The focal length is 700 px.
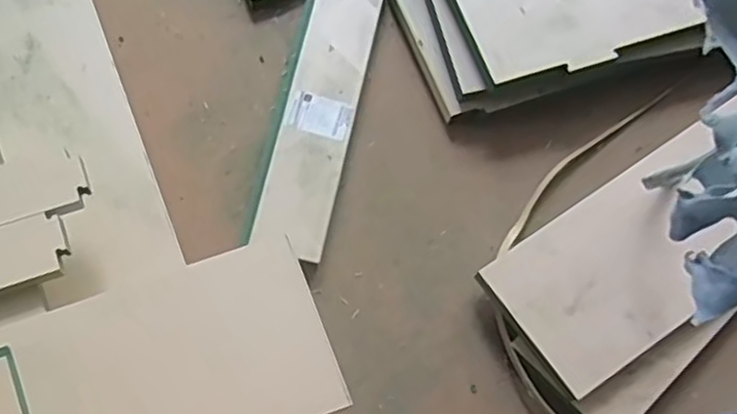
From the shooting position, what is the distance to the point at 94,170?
592mm

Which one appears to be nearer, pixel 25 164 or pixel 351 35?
pixel 25 164

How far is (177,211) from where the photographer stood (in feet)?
2.060

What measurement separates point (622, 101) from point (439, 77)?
0.170 metres

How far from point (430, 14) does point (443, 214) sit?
0.194 meters

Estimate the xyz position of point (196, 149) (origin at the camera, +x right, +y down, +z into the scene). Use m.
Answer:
(-0.163, -0.055, 0.655)

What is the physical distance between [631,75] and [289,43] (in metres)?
0.319

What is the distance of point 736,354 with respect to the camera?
0.638m

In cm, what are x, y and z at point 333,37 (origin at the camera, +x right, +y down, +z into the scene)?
(-3.5, -16.3, 69.4)

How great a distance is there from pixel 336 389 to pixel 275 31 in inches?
14.61

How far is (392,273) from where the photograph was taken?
0.639 m

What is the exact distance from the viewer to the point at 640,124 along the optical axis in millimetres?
707

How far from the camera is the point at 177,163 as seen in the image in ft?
2.123

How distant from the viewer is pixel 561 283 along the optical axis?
0.630 m

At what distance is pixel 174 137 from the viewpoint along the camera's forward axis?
65.7 cm

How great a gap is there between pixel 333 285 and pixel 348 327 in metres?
0.040

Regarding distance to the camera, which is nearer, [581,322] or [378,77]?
[581,322]

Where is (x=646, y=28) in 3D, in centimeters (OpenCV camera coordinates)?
(24.6, -15.9, 68.5)

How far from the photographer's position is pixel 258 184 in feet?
2.111

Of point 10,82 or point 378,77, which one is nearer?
point 10,82

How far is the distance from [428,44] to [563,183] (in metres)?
0.187
